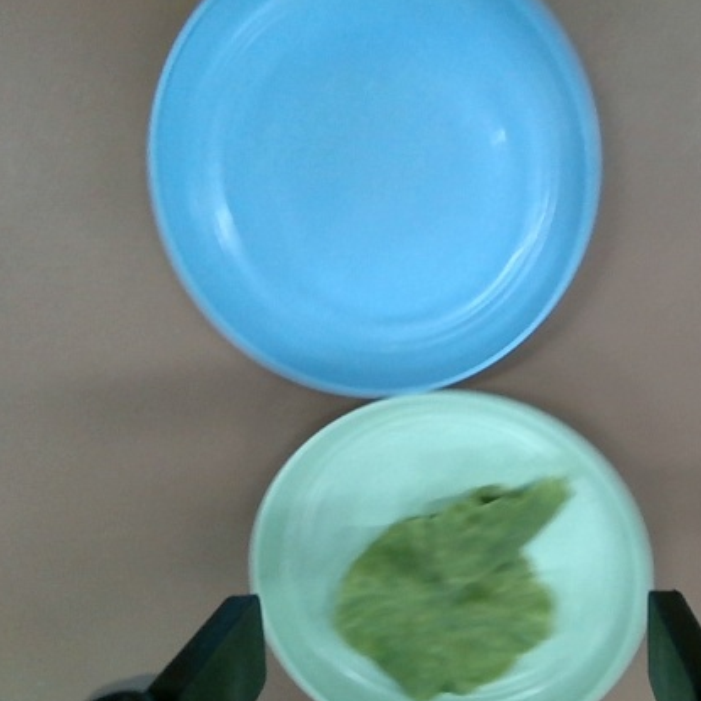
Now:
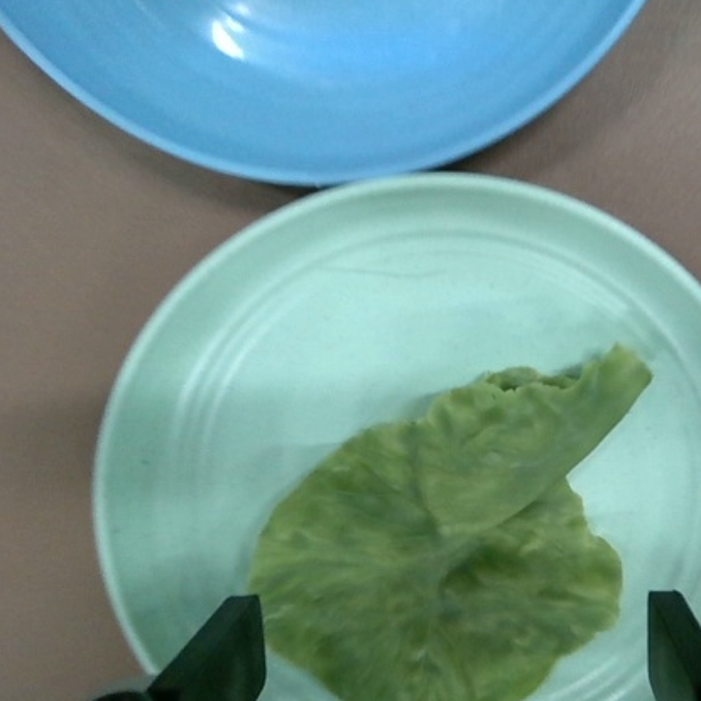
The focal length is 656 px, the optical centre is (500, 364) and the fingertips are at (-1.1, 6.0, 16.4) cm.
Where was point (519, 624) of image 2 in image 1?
[494, 634]
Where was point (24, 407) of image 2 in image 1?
[200, 506]
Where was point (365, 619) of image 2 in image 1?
[402, 628]
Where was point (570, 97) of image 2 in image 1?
[521, 343]
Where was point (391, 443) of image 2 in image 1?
[417, 529]
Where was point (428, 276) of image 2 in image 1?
[438, 432]
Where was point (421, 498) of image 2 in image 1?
[435, 562]
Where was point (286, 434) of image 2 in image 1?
[356, 520]
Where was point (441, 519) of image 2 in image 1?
[447, 574]
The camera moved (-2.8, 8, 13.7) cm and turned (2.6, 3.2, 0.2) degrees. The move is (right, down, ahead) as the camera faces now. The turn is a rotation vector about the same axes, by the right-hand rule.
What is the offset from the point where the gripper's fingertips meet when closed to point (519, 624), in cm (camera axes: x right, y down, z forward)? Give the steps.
In image 1: (494, 634)
Lens distortion: small
Corrected for the turn = (494, 634) rotated by (-2.6, -3.2, -0.2) degrees = (458, 670)
Parallax in x = 458 - 519 = -61 px
Pixels from centre = 458 - 500 = -42 px
Depth = (focal length × move right - pixels from centre × move ahead) / parallax = (656 × (-2.8) - (-42) × 13.7) / (-61) = (-1836.8 - (-575.4)) / (-61) = -1261.4 / (-61) = 20.7 cm
Right of the camera = (x - centre x) × depth / focal length = (519 - 500) × 20.7 / 656 = 0.6 cm
Down from the camera = (y - centre y) × depth / focal length = (624 - 364) × 20.7 / 656 = 8.2 cm
From the fingertips = (right, down, depth) - fingertips = (0.6, 8.2, 20.7) - (-1.1, 6.0, 16.4) = (1.7, 2.2, 4.3) cm
Would the fingertips close on that exact spot? no
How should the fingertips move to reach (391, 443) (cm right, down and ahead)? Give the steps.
In image 1: (417, 529)
Lens distortion: small
Corrected for the turn = (417, 529) rotated by (-2.6, -3.2, -0.2) degrees = (379, 563)
Parallax in y = 563 - 443 = 120 px
Pixels from centre = 563 - 364 = 199 px
Depth = (focal length × move down - pixels from centre × move ahead) / parallax = (656 × 8 - 199 × 13.7) / 120 = (5248 - 2726.3) / 120 = 2521.7 / 120 = 21.0 cm
Right of the camera = (x - centre x) × depth / focal length = (391 - 500) × 21.0 / 656 = -3.5 cm
Down from the camera = (y - centre y) × depth / focal length = (443 - 364) × 21.0 / 656 = 2.5 cm
From the fingertips = (right, down, depth) - fingertips = (-3.5, 2.5, 21.0) - (-1.1, 6.0, 16.4) = (-2.4, -3.5, 4.6) cm
Would the fingertips close on that exact spot? no
